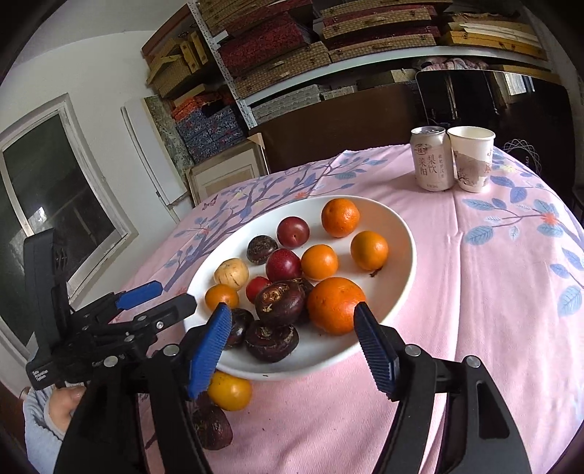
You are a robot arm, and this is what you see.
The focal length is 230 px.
the camera and the spot at <198, 188> less than 300 cm apart? Answer: Yes
Please report the distance between the lens and the spot at <217, 237>. Answer: 42.4 cm
Which of the spot at <424, 81> and the spot at <409, 92> is at the front, depth-wise? Answer: The spot at <424, 81>
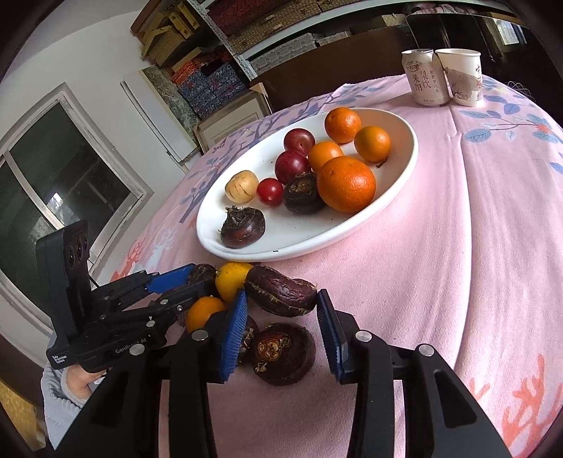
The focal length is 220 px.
the camera and the spot at <379, 327> less than 5.6 cm apart? Answer: No
Please report the distance between the lens and the spot at <433, 278>. Answer: 10.6 cm
Which of the spot at <143, 128> and the spot at <258, 217> is at the front, depth-wise? Answer: The spot at <258, 217>
